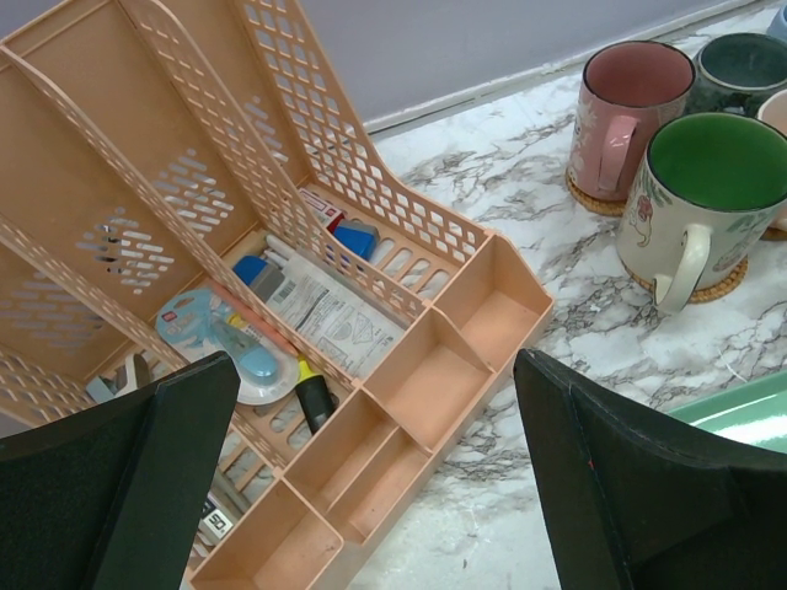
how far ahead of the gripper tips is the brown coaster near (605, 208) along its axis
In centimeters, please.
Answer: 29.6
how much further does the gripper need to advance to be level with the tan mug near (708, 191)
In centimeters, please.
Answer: 23.7
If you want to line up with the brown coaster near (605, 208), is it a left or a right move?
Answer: right
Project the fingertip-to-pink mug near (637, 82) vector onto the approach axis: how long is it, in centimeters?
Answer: 33.8
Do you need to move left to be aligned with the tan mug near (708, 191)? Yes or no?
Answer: no
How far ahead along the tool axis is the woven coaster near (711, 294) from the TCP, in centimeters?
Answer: 18.8
